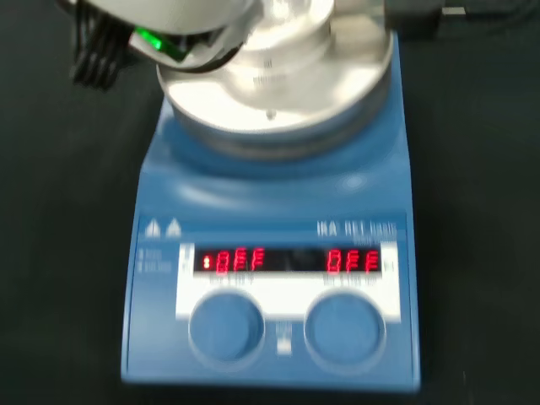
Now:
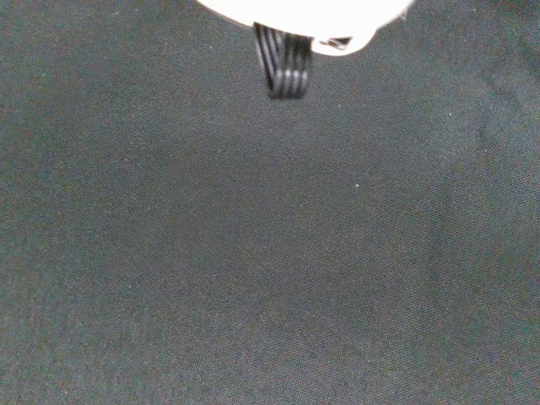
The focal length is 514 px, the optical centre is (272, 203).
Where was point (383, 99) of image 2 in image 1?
out of view
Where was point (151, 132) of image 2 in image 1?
out of view
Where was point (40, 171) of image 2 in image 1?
out of view
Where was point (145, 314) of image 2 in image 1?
out of view
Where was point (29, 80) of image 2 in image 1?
out of view
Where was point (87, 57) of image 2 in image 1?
out of view
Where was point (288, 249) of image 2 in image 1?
out of view
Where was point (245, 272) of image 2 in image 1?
out of view
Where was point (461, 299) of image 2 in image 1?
out of view
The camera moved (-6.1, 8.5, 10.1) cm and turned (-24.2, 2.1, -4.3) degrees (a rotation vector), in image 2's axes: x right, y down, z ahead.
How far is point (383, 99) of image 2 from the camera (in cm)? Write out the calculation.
Match in image 1: out of view, so can't triangulate
Depth ≈ 19.6 cm
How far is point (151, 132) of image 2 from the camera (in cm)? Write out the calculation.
Match in image 1: out of view, so can't triangulate
Depth ≈ 19.8 cm
